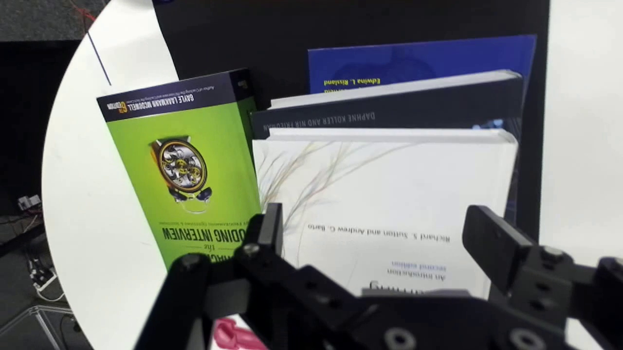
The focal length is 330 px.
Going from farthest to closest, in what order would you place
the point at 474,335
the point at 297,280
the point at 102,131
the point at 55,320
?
the point at 55,320, the point at 102,131, the point at 297,280, the point at 474,335

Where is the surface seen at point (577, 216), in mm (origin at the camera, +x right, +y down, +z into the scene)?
(275, 42, 338)

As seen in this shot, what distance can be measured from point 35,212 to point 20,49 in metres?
0.537

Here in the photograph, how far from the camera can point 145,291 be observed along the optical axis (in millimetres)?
596

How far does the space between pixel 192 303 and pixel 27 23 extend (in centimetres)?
176.1

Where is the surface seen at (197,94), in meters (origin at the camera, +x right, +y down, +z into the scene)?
(-0.113, -0.084, 0.348)

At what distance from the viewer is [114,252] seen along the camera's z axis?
57.5 cm

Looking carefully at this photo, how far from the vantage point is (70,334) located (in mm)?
2125

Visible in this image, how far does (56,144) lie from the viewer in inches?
19.93

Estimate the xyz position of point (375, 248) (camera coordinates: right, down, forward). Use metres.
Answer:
(0.058, 0.061, 0.278)

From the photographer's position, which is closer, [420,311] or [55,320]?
[420,311]

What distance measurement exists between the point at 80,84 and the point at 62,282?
0.431 m

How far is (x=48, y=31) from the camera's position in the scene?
1318 mm

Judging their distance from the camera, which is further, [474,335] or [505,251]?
[505,251]

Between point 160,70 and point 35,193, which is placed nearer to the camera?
point 160,70

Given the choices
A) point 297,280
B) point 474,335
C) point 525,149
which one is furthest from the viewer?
point 525,149

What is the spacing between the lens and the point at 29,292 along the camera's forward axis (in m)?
2.117

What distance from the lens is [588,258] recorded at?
0.353 metres

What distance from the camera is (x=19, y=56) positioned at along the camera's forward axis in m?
1.065

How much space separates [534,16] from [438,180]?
0.175 m

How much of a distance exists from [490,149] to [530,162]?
0.496ft

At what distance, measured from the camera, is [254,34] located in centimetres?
35.4

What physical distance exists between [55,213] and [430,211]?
2.046ft
